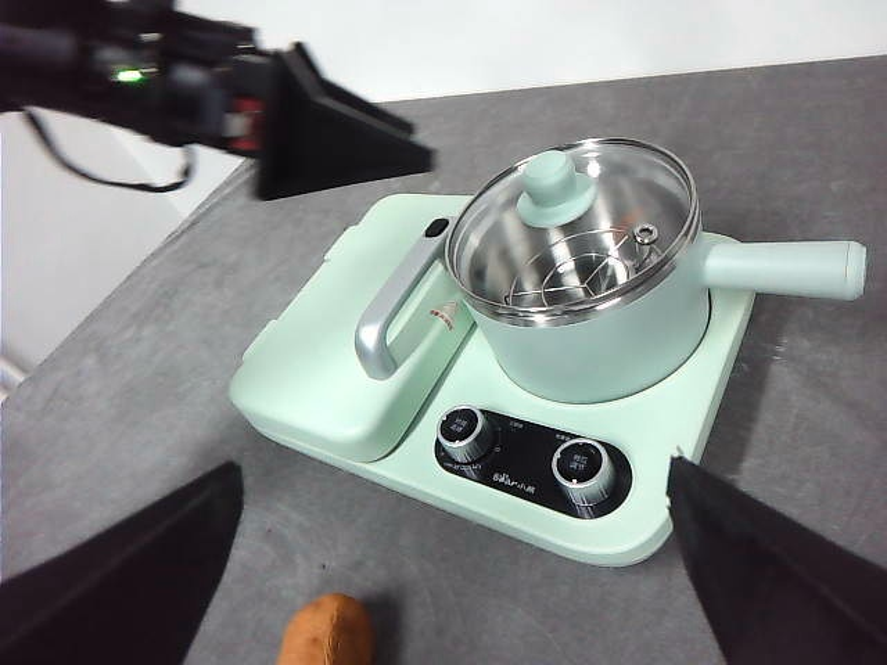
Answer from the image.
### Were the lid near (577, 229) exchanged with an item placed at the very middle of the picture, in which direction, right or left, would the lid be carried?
left

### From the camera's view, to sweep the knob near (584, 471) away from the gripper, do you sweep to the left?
no

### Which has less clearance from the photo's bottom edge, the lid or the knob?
the knob

